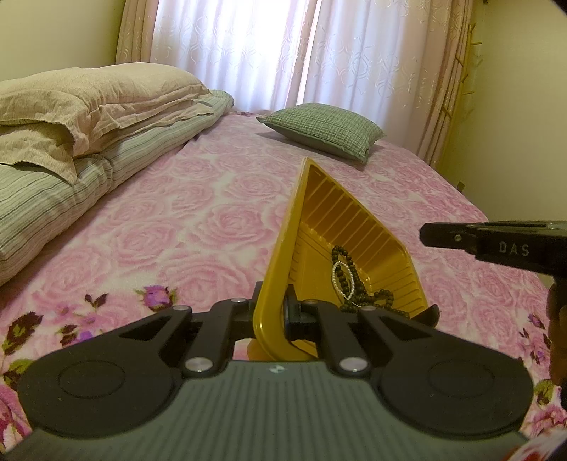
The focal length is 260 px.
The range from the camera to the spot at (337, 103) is 181.4 centimeters.
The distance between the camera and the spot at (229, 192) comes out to 54.1 centimeters.
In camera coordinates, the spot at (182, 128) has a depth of 71.7 centimeters.
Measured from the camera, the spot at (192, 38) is 157.7 centimeters away.
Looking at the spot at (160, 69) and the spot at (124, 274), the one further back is the spot at (160, 69).
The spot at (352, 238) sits 35.7 centimeters from the camera.
